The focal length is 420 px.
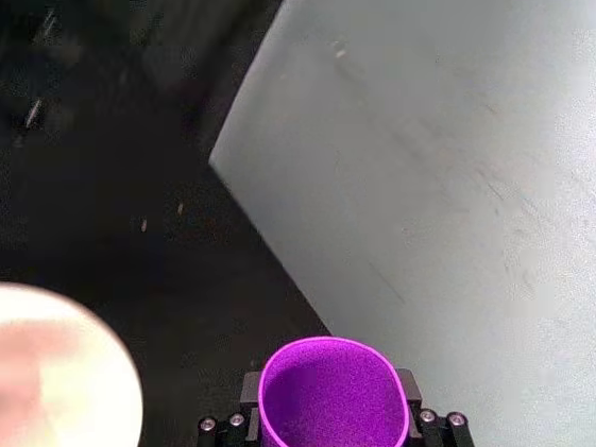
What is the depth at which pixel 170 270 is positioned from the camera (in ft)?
1.358

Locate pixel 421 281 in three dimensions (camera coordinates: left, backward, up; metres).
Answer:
(-0.212, -0.716, -0.101)

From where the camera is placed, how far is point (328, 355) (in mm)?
160

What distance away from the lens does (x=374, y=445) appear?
0.155m

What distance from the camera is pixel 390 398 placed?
5.84 inches

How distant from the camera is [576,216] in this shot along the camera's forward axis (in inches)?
22.63

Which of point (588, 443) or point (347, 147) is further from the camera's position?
point (347, 147)

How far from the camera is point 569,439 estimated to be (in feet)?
1.942

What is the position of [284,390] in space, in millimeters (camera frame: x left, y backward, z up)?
(5, -161, -65)

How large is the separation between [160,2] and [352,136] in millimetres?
435

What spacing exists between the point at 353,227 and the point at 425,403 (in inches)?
13.37

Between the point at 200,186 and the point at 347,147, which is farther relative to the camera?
the point at 347,147

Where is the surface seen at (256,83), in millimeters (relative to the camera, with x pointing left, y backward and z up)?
(91, -923, 307)

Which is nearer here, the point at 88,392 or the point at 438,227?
the point at 88,392

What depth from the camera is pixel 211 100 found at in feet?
2.789

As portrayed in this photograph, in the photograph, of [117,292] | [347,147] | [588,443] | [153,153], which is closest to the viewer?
[117,292]

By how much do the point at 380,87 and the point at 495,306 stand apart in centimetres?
41.5

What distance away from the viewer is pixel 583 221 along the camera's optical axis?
57.0 cm

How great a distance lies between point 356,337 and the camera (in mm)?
806

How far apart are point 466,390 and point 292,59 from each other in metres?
0.698

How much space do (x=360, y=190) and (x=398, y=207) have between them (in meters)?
0.082

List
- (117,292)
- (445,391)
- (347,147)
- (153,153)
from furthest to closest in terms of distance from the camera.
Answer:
(347,147), (445,391), (153,153), (117,292)

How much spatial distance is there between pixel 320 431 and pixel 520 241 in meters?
0.559
